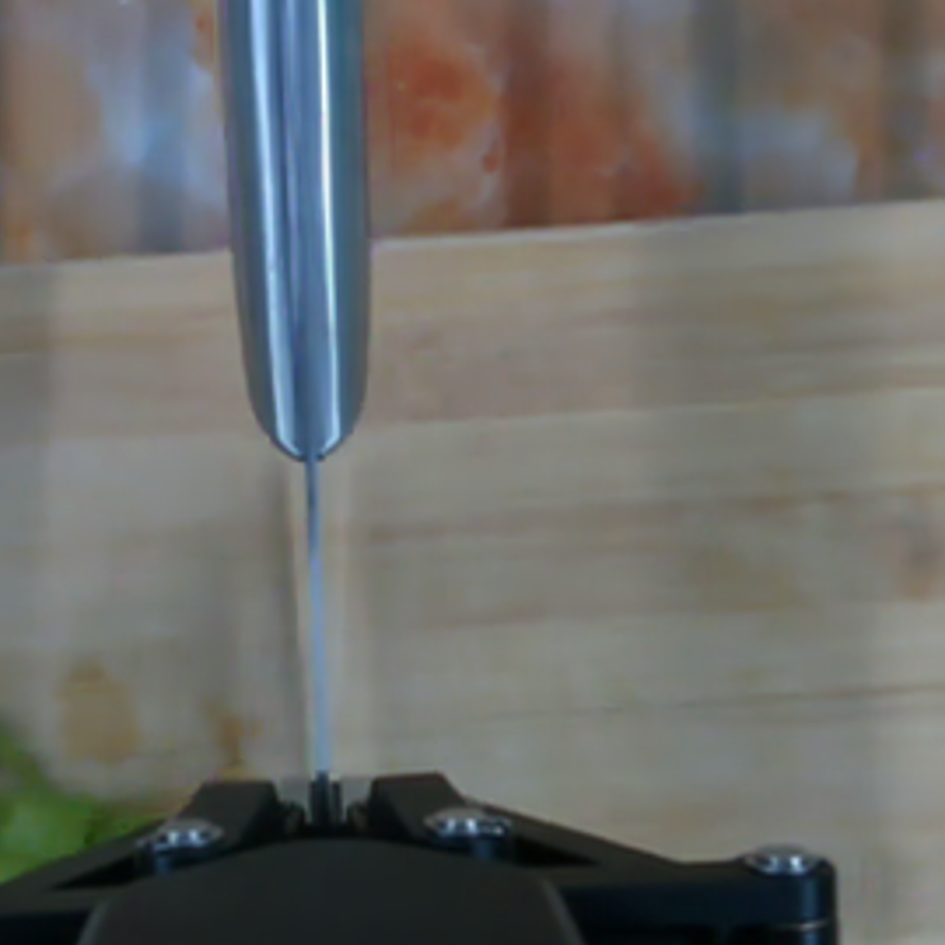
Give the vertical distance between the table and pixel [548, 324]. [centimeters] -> 1.7
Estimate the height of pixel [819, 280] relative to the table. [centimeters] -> 1.7
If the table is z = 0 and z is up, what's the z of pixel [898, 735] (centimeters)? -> 1.7
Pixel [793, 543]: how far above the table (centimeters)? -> 1.7
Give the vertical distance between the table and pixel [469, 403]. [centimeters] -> 1.7
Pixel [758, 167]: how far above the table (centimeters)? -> 0.0
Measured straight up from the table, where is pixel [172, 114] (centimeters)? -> 0.0
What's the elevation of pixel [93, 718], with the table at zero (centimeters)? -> 1.7
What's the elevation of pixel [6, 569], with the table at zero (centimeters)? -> 1.7
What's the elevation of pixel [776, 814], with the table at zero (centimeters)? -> 1.7
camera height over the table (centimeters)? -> 32.8
